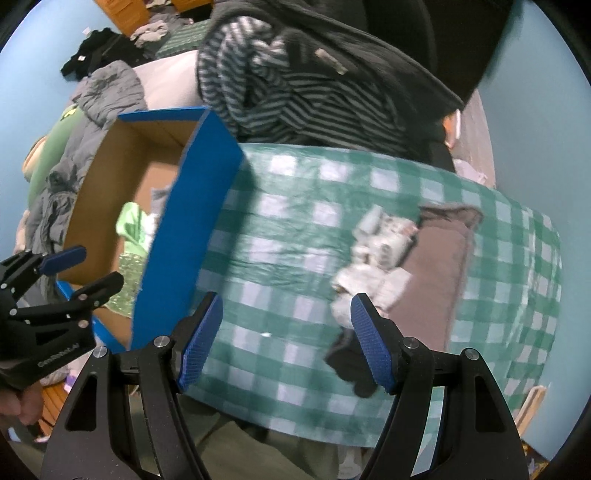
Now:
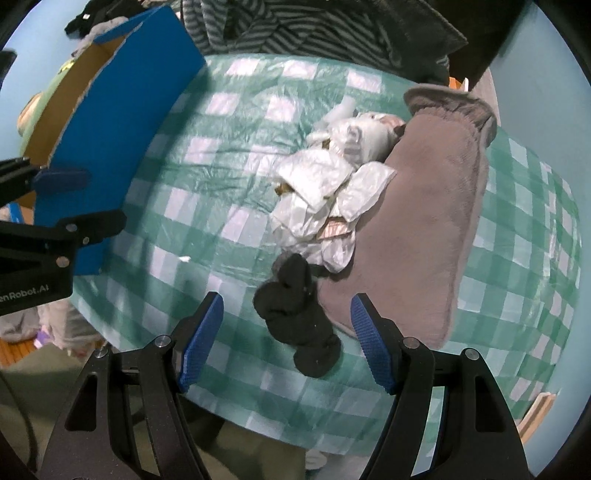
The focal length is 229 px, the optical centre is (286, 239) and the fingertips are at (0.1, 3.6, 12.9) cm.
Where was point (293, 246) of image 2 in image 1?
[350, 325]
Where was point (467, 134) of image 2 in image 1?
[460, 237]
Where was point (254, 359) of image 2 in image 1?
[323, 393]
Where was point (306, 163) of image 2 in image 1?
[356, 274]
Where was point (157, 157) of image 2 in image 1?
[222, 253]
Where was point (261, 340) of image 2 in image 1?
[327, 380]
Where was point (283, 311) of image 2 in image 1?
[351, 365]
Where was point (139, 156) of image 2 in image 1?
[203, 249]
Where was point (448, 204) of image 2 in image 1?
[445, 291]
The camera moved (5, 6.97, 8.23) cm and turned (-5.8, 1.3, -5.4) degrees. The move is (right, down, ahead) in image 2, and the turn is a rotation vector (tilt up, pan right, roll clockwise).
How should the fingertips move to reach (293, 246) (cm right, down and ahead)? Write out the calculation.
Same point in image 1: (350, 325)
Lens distortion: too large to triangulate
Depth ≈ 15.3 cm
Right of the camera = (x - centre x) × depth / focal length = (293 - 286) × 15.3 / 229 = 0.5 cm
Down from the camera = (y - centre y) × depth / focal length = (246 - 239) × 15.3 / 229 = 0.5 cm
From the fingertips = (right, down, depth) - fingertips = (0.5, 0.5, 15.3) - (0.1, 3.6, 12.9) = (0.4, -3.1, 2.4) cm
Between the fingers? no
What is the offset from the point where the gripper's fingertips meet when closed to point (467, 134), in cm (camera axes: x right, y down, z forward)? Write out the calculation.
Same point in image 1: (460, 237)
Lens distortion: too large to triangulate
Depth ≈ 11.0 cm
Right of the camera ≈ 12.8 cm
Down from the camera ≈ -7.4 cm
From the fingertips = (right, down, depth) - fingertips = (12.8, -7.4, 11.0) - (0.1, 3.6, 12.9) = (12.7, -11.0, -1.9) cm
Between the fingers? no
